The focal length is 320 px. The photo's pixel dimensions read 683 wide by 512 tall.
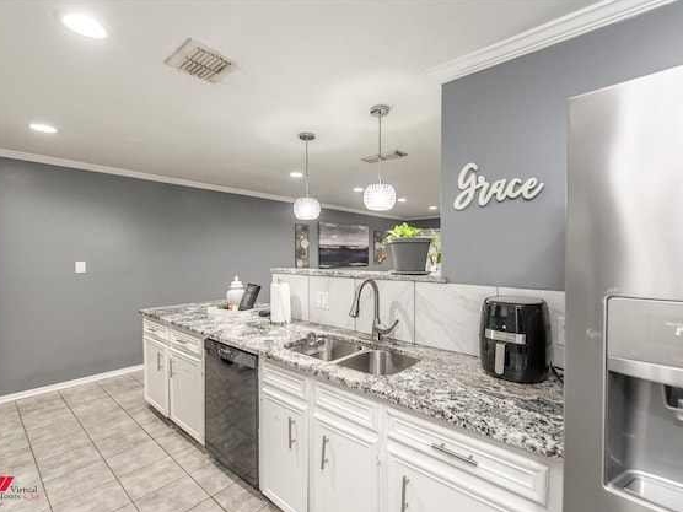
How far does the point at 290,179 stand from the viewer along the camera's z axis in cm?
458

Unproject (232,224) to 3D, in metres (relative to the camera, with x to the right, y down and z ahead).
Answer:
(-1.69, -0.50, 5.18)

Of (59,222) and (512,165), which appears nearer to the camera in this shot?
(512,165)

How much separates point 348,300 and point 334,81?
1.40m

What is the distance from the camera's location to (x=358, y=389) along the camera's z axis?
1336 mm

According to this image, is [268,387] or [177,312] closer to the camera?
[268,387]

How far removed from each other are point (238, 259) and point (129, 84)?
3.44 metres

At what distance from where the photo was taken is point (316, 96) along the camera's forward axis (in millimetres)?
2135

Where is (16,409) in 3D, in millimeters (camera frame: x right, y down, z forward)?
(-2982, 1416, 3145)

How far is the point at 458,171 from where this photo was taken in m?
1.76

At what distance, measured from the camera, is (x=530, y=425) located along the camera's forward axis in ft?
3.15

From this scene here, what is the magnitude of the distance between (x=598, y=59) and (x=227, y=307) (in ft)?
9.73

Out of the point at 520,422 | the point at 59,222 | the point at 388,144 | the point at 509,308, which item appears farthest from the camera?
the point at 59,222

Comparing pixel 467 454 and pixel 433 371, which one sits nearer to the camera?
pixel 467 454

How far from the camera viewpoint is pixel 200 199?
4.78 metres

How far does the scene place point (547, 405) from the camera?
3.57ft

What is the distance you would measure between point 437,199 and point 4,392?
6224 mm

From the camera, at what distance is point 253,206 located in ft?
18.0

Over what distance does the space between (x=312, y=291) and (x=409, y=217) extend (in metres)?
6.75

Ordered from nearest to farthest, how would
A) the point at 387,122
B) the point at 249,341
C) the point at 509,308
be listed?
the point at 509,308, the point at 249,341, the point at 387,122

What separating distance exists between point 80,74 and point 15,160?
2268 mm

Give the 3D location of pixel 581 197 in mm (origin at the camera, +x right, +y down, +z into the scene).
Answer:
(539, -132, 697)

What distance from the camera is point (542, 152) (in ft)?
4.82
